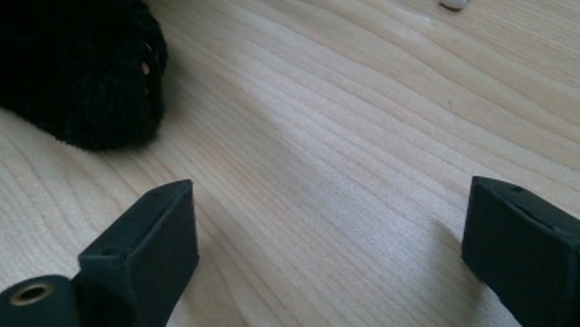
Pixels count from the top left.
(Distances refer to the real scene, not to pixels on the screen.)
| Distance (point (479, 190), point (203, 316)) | 7.6 cm |
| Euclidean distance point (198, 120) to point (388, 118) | 6.7 cm |
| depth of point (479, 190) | 8.0 cm |
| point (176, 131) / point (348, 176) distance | 6.1 cm |
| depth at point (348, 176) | 11.5 cm |
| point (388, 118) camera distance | 12.7 cm |
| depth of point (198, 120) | 12.9 cm |
